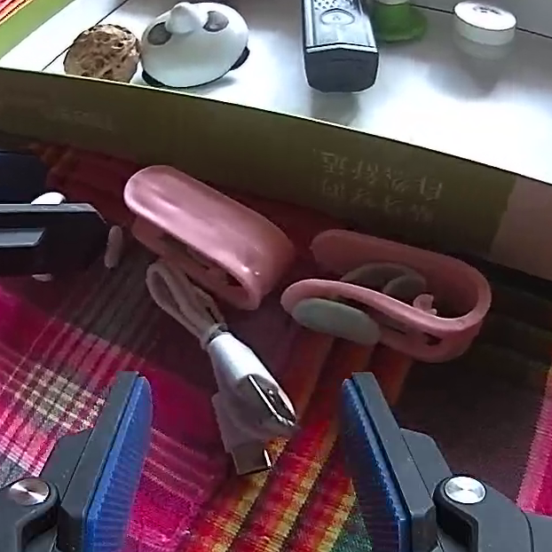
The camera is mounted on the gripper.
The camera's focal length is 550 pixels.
vertically in the picture, does the black remote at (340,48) go down or up to reach the pink case at (197,228)? Answer: down
Based on the photo, is the pink case at (197,228) too wide to grip with fingers that open to 40 millimetres? Return a boolean. Answer: false
To end up at the pink case at (197,228), should the black remote be nudged left or right? Answer: left
